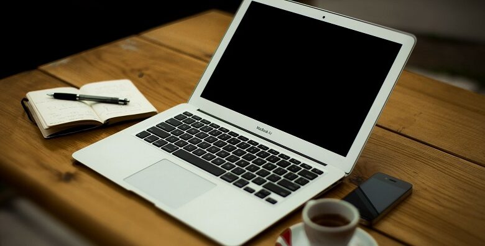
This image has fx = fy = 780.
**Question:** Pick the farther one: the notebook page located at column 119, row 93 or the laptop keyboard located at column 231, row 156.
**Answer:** Looks like the notebook page.

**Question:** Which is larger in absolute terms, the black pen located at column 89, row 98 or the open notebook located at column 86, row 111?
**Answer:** I think the open notebook.

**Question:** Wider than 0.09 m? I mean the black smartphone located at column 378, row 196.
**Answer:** nope

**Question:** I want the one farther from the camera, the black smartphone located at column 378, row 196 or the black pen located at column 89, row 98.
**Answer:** I think the black pen.

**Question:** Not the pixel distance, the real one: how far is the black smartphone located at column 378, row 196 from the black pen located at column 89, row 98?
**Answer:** Estimated: 0.5 m.

